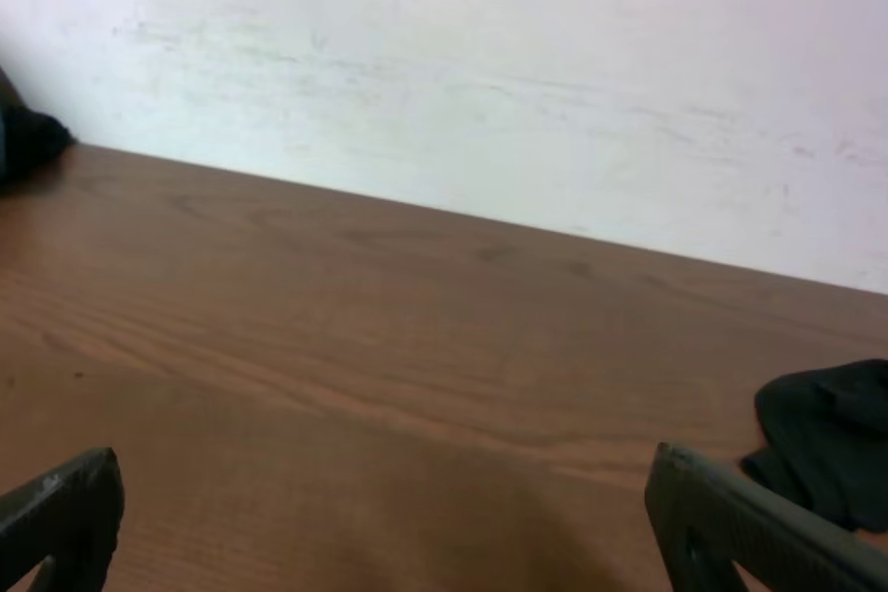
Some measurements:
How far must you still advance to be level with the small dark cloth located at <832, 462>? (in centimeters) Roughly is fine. 18 centimeters
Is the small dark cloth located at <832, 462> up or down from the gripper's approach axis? down
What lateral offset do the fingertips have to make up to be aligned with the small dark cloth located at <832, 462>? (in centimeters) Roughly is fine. right 28 centimeters
